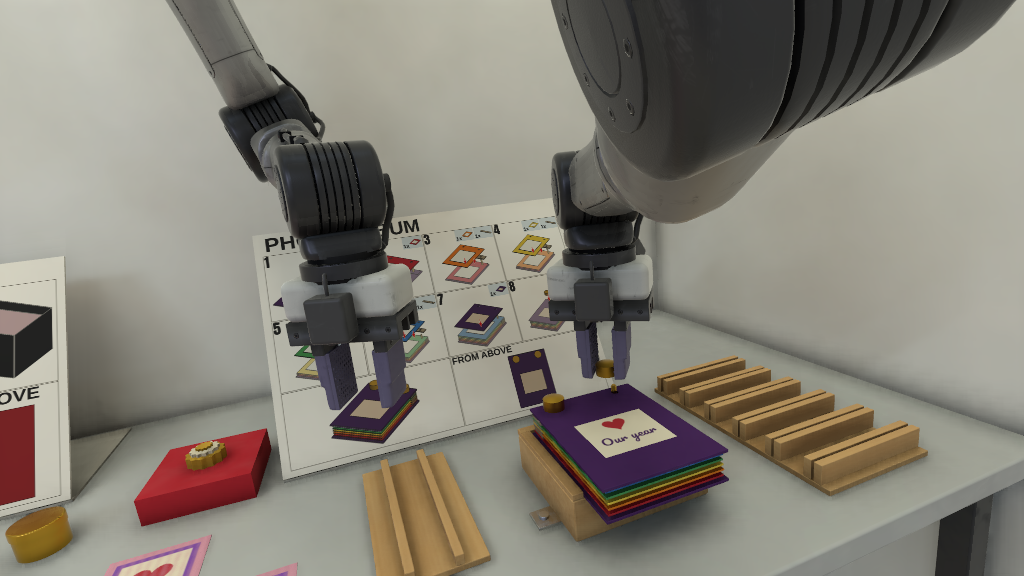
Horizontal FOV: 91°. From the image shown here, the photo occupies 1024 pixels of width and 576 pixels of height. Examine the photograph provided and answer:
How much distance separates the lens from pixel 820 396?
22.42 inches

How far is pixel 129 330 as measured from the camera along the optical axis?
735 millimetres

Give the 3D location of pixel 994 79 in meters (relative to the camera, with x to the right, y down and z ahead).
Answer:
(0.461, -0.199, 0.481)

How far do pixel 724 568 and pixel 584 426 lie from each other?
6.05 inches

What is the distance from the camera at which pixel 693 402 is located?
615mm

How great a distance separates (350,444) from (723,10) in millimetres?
584

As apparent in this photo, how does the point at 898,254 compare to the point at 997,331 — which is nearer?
the point at 997,331

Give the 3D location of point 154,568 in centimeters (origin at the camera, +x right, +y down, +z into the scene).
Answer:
(-31.7, 24.9, 44.7)

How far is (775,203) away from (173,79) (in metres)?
0.876

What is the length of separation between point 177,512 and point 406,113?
0.619m

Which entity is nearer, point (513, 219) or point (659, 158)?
point (659, 158)

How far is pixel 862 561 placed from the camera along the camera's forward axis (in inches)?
27.83

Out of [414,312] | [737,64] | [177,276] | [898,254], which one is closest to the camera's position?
[737,64]

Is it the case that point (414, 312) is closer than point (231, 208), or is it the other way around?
point (414, 312)

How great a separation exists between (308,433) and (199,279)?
34.5 cm

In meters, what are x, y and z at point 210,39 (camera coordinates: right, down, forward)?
(-0.330, -0.272, 0.551)

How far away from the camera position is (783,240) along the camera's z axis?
0.737 metres

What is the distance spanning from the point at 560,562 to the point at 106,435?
701 millimetres

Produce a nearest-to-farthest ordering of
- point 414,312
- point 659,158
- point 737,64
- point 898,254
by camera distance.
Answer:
1. point 737,64
2. point 659,158
3. point 414,312
4. point 898,254

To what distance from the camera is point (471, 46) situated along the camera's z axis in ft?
2.737

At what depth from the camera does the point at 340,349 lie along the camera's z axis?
43.8cm

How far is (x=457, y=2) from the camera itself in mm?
815

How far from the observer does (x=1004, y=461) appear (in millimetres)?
467
